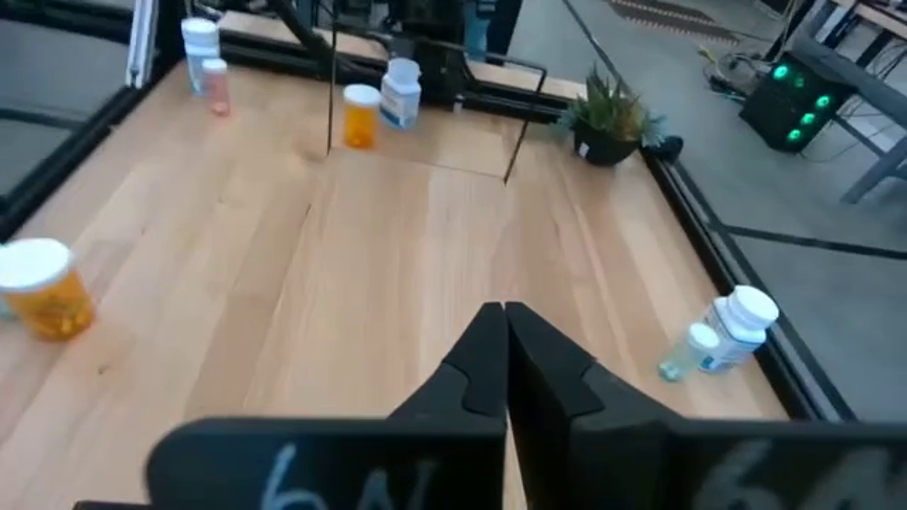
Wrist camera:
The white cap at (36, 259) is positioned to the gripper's left.
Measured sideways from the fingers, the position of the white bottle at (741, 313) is 0.25m to the right.
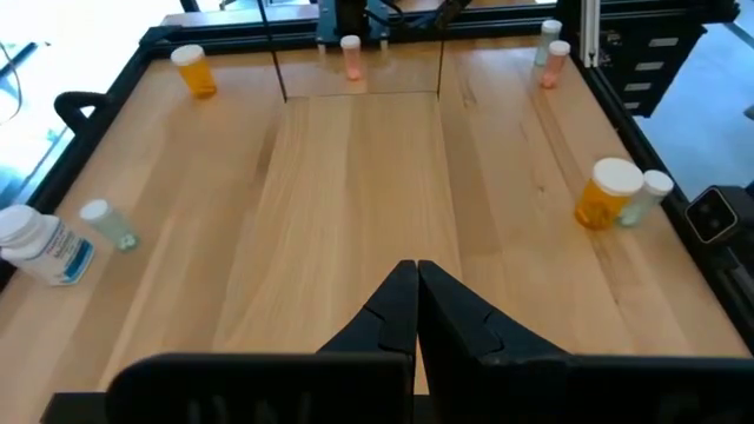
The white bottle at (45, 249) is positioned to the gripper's left.
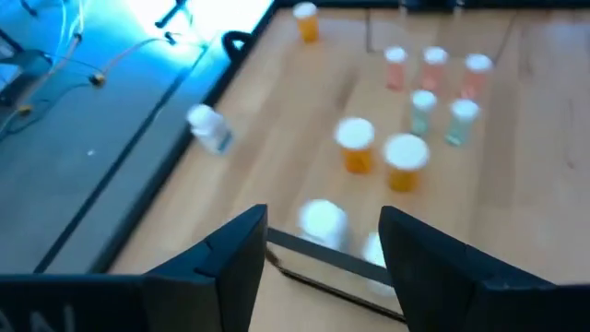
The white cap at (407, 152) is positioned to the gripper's right.
